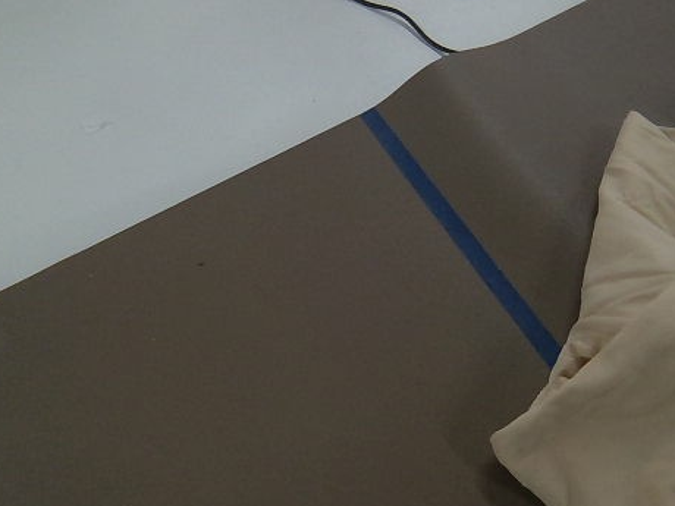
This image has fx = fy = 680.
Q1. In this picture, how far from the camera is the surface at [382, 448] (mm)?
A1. around 301 millimeters

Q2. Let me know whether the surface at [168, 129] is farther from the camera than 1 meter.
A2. no

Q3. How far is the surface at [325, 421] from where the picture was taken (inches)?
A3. around 12.2 inches

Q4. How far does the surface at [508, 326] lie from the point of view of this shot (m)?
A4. around 0.323 meters

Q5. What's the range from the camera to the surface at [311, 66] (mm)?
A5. around 573 millimeters

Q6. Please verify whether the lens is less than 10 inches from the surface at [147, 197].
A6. no

